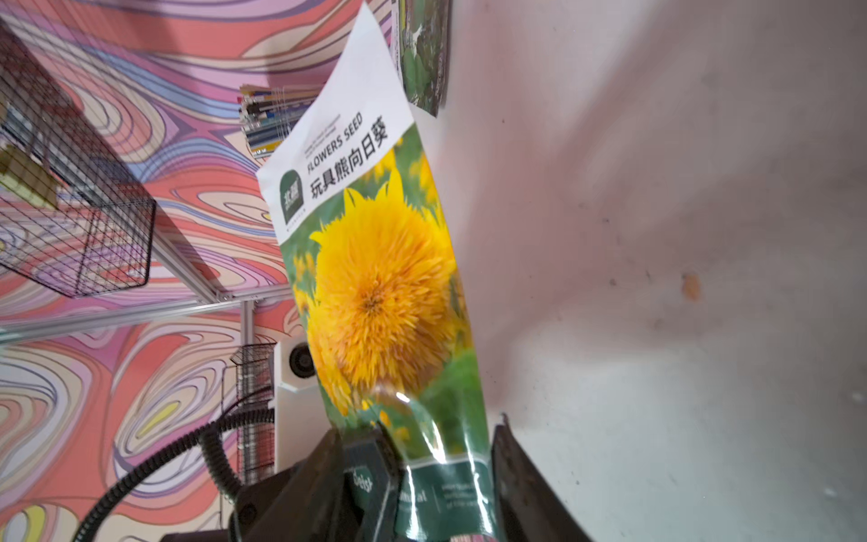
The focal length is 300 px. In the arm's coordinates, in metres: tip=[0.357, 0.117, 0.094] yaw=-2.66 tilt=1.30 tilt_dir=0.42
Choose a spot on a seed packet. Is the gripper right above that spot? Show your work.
Seed packet: pixel (347, 187)
Going straight down, the gripper lands at: (478, 429)
Gap right in the image ≈ -0.066 m
Gap up in the image ≈ 0.065 m
Image right, in the arm's axes = (cos(yaw), sin(yaw)) = (cos(-2.66), sin(-2.66)) = (-0.886, -0.463)
Image up, in the arm's axes = (-sin(yaw), cos(yaw)) = (0.463, -0.886)
Move = gap right × image right + gap up × image up = -0.066 × (-0.886, -0.463) + 0.065 × (0.463, -0.886) = (0.089, -0.027) m
New position = tip + move = (0.357, 0.117) + (0.089, -0.027) = (0.446, 0.090) m
Distance to move = √(0.089² + (-0.027)²) = 0.093 m
Lined up (within 0.02 m)? 0.093 ≥ 0.02, so no
